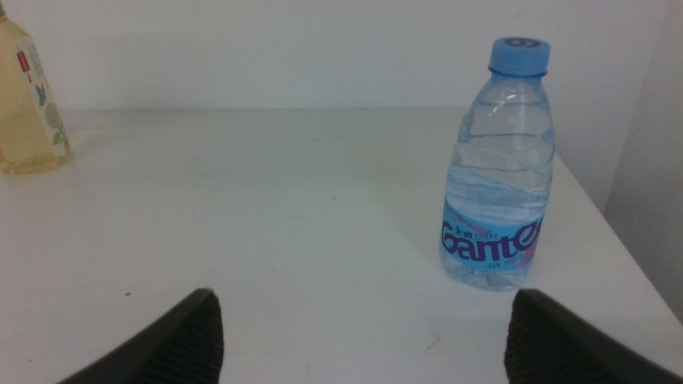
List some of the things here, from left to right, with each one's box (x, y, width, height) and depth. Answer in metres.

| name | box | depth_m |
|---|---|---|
| yellow liquid bottle | [0, 2, 70, 172] | 0.478 |
| clear plastic water bottle | [440, 37, 115, 254] | 0.292 |

